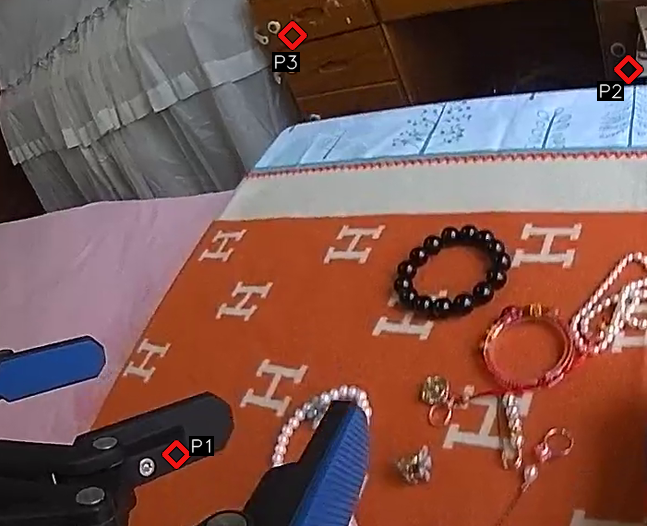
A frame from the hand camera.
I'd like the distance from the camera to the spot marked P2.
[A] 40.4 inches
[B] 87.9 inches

A

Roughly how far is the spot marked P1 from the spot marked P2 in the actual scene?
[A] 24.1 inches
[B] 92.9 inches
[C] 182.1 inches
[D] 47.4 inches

D

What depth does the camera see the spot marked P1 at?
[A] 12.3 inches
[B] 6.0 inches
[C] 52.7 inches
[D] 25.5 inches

B

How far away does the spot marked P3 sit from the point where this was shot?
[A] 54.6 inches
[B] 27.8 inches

A

